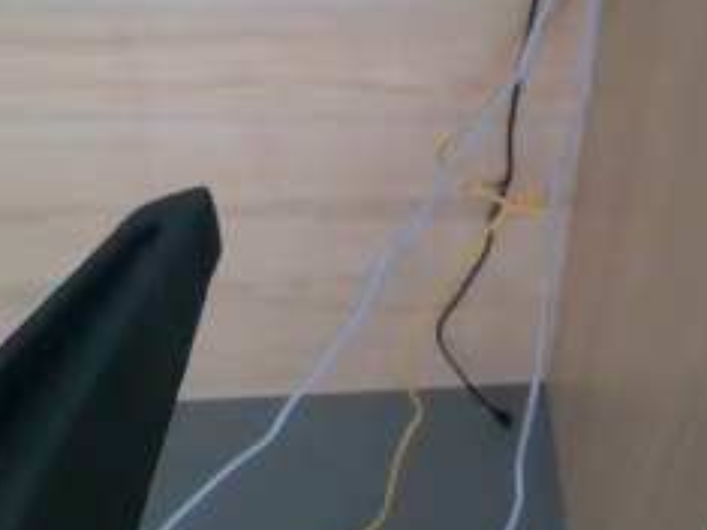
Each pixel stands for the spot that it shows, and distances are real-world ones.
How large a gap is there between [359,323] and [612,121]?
0.437 meters

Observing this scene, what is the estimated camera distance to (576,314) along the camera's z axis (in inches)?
39.38

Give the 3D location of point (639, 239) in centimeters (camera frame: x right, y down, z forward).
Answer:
(21.4, -1.7, 73.0)

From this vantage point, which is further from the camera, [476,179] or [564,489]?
[564,489]

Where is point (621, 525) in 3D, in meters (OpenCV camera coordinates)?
(0.225, 0.224, 0.820)

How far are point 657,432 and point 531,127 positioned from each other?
0.342 metres

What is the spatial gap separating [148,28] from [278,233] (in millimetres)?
256

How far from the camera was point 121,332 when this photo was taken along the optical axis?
104mm

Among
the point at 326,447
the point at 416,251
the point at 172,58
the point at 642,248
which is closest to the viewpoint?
the point at 642,248

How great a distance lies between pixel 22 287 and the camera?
111.7cm

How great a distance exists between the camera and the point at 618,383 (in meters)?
0.816

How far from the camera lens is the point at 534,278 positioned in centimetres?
107.7

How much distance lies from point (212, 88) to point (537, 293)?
415 millimetres

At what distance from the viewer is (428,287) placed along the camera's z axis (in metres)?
1.095

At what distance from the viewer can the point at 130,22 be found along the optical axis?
875 mm

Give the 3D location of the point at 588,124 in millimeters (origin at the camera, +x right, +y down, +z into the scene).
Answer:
(215, -127, 902)

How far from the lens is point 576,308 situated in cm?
100.0

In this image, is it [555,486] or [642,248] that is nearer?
[642,248]

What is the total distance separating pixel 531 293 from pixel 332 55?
0.366 meters

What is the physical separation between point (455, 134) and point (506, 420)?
1.316 feet

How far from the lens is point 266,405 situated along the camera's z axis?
1229mm

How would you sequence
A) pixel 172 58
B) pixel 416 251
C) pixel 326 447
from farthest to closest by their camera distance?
pixel 326 447 → pixel 416 251 → pixel 172 58

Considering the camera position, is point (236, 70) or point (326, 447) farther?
point (326, 447)
